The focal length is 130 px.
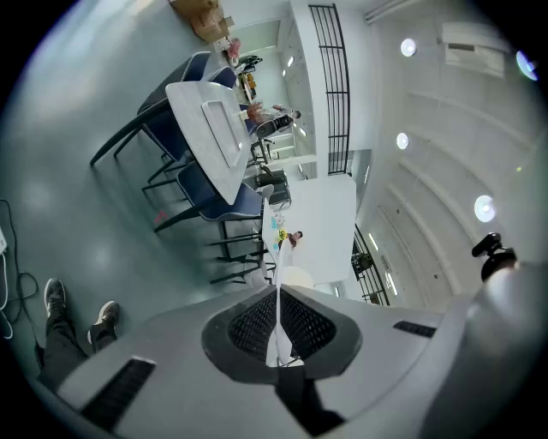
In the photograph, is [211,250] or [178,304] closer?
[178,304]

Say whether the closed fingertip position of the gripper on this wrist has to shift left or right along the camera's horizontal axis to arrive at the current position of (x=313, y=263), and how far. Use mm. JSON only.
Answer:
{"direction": "right", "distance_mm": 897}

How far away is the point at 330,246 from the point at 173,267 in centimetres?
311.0

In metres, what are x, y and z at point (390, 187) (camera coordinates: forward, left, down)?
(4.467, -4.998, -1.414)

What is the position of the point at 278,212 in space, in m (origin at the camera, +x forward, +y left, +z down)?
(3.943, -0.109, -0.231)

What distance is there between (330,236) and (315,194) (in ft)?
5.23

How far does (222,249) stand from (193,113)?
1.65 m

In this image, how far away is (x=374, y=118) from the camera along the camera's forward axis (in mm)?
3219

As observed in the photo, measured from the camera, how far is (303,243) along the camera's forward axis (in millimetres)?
3211

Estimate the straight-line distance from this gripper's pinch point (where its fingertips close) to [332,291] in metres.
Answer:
4.76

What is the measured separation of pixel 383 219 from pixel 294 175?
184.68 inches

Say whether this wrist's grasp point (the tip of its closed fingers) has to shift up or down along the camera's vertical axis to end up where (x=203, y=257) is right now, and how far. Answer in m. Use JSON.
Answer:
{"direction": "down", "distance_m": 0.381}

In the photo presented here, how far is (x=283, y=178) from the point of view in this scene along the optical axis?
13.372 feet

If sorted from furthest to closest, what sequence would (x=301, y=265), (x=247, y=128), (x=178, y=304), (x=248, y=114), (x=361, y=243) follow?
(x=361, y=243)
(x=301, y=265)
(x=247, y=128)
(x=248, y=114)
(x=178, y=304)

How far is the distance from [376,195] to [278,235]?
594.7cm

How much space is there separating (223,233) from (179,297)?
3.612 feet

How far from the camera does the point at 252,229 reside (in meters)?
3.10

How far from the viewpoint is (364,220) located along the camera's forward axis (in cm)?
621.8

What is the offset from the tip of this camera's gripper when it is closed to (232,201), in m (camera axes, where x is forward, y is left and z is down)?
(0.593, 0.247, -0.154)

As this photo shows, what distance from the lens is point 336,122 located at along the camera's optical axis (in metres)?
3.55

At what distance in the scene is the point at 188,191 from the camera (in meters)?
0.75

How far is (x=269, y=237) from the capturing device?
1.55 metres

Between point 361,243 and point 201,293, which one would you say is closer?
point 201,293

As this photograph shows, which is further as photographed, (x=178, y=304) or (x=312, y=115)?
(x=312, y=115)

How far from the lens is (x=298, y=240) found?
3.29m

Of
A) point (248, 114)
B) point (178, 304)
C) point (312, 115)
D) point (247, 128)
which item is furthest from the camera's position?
point (312, 115)

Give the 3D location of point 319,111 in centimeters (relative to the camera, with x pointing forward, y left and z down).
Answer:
(331.1, -142.4, -344.7)
